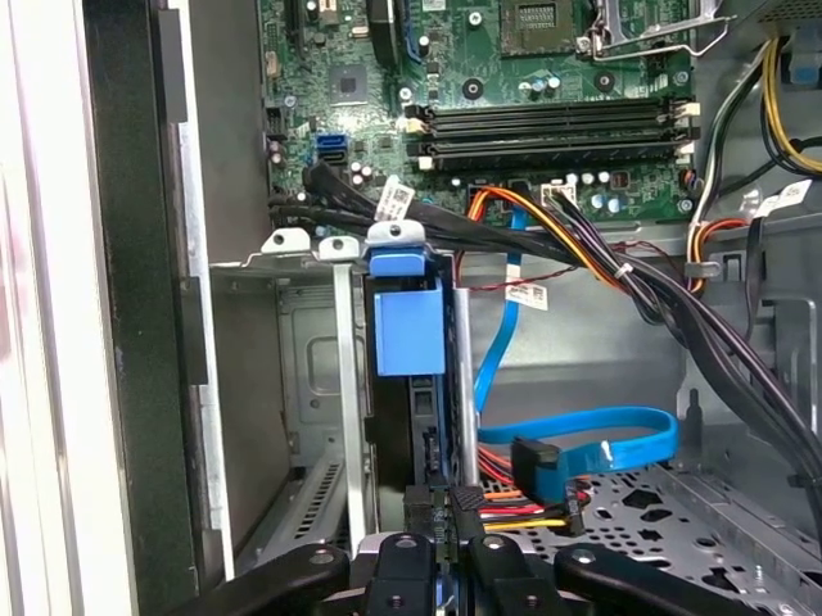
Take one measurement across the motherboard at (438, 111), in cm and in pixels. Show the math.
True span ≈ 23.7 cm
Edges: (267, 111), (698, 111)
Span in pixels = 698 - 267 = 431 px
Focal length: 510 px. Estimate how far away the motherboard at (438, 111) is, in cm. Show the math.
Depth = focal length * true span / span in pixels = 510 * 23.7 / 431 = 28.0 cm
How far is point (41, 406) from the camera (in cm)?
32.8
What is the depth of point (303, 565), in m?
0.105
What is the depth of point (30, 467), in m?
0.331
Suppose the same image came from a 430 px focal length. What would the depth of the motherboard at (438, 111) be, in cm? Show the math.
Depth = focal length * true span / span in pixels = 430 * 23.7 / 431 = 23.6 cm
